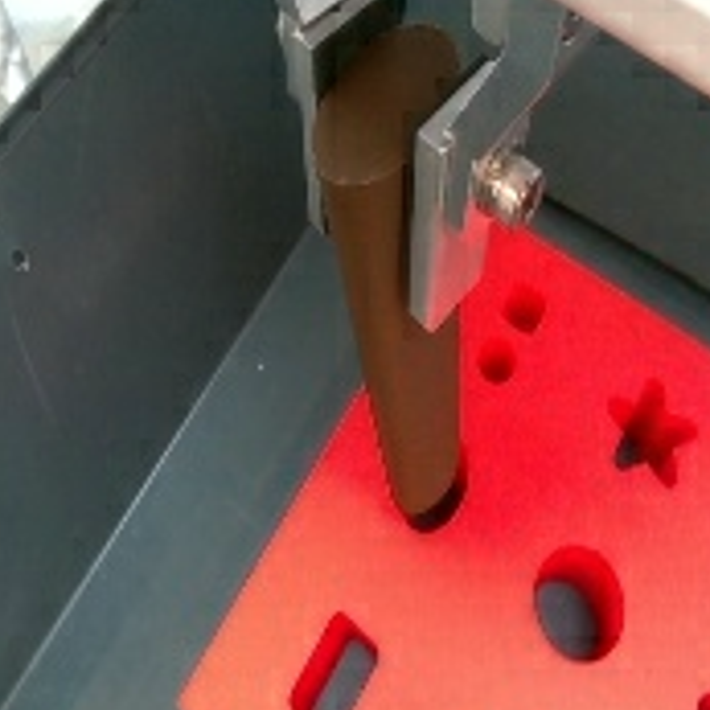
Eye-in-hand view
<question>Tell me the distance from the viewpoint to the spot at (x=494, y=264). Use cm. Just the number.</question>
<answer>32</answer>
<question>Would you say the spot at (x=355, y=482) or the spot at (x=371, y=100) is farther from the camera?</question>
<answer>spot at (x=355, y=482)</answer>
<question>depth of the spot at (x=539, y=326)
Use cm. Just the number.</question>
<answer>30</answer>
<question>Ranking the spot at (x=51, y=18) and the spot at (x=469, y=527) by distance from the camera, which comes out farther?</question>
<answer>spot at (x=51, y=18)</answer>
